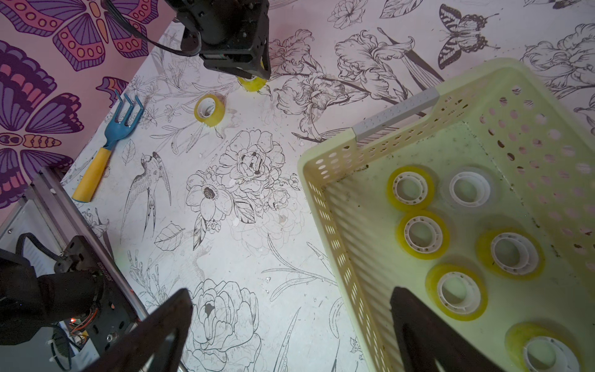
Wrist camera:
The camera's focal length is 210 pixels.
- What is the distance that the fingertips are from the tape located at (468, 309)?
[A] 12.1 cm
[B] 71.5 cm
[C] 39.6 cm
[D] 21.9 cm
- [D] 21.9 cm
